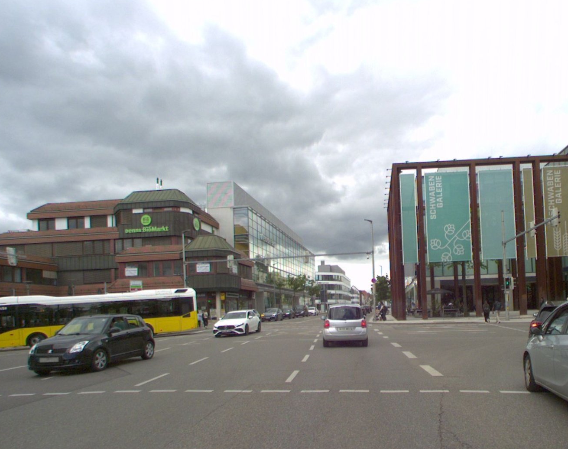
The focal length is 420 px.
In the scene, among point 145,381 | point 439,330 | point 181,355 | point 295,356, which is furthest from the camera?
point 439,330

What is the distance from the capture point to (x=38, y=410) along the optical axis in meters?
6.71

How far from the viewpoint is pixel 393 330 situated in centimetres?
2213

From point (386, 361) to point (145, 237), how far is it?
156 ft

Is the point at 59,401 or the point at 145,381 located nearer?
the point at 59,401

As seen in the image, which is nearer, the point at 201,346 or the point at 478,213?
the point at 201,346

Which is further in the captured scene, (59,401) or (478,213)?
(478,213)

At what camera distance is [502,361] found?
9647 millimetres

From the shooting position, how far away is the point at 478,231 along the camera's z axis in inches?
1421

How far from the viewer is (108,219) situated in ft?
189

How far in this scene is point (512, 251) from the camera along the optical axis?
104 ft

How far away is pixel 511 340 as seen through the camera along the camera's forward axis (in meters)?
14.7

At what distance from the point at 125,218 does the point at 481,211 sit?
4108 cm

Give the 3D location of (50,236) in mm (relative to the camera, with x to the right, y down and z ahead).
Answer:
(-27385, 1913, 56576)

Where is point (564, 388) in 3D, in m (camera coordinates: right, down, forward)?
(3.69, 2.08, 4.76)

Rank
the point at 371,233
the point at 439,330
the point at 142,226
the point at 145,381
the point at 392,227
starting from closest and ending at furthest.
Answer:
the point at 145,381
the point at 439,330
the point at 371,233
the point at 392,227
the point at 142,226

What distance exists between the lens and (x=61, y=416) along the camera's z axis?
20.2 ft

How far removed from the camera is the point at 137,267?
158ft

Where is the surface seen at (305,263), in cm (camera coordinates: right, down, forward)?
(197, 327, 3598)

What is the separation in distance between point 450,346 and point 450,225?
2183 centimetres

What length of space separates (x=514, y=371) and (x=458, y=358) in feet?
7.90

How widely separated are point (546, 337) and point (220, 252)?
40885mm

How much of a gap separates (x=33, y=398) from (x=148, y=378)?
6.71 ft
